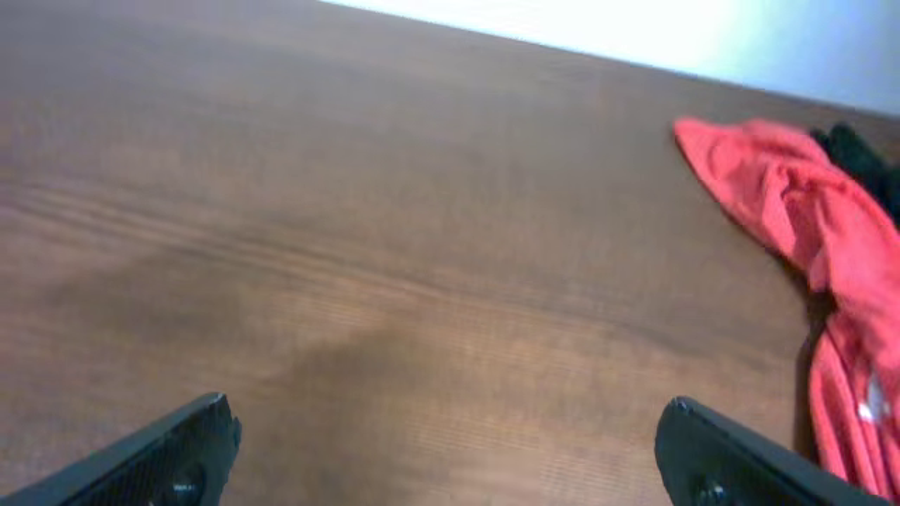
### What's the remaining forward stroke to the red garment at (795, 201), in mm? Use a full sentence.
The gripper's remaining advance to be level with the red garment at (795, 201) is 266 mm.

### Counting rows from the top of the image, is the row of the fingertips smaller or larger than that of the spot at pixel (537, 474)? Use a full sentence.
The row number is smaller for the fingertips.

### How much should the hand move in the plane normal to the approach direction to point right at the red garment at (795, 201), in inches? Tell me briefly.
Go 10.6 in right and 1.5 in down.

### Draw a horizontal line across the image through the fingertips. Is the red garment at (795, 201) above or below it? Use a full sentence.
The red garment at (795, 201) appears above the fingertips in the image.

